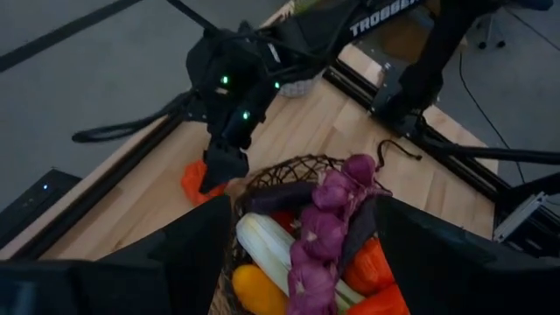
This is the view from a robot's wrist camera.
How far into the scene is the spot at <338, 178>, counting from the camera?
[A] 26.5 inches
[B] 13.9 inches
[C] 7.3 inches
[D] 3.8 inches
B

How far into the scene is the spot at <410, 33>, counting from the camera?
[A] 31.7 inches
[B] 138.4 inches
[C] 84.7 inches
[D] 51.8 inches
C

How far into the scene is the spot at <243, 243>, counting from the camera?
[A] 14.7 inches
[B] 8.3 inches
A

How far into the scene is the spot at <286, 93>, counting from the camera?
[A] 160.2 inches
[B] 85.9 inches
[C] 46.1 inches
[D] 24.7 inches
D

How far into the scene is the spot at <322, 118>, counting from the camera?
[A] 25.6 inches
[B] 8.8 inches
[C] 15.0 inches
A

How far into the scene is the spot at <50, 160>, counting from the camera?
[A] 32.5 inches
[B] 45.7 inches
B

